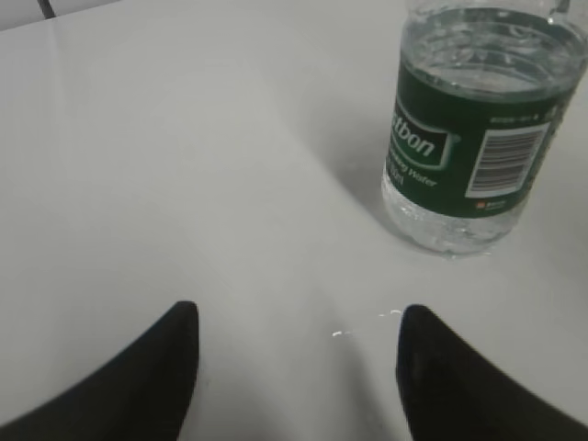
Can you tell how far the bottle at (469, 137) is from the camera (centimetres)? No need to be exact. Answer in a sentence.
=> The bottle at (469, 137) sits 14 cm from the camera.
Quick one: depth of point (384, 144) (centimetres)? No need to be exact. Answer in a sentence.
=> Point (384, 144) is at a depth of 25 cm.
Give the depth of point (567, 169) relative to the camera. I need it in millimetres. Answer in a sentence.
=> From the viewpoint of this photo, point (567, 169) is 225 mm away.
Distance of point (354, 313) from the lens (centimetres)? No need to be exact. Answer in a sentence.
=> Along the camera's viewing axis, point (354, 313) is 18 cm out.
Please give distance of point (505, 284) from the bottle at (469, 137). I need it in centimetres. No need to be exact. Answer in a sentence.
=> As the crow flies, point (505, 284) to the bottle at (469, 137) is 7 cm.
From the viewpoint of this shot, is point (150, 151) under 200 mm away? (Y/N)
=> N.
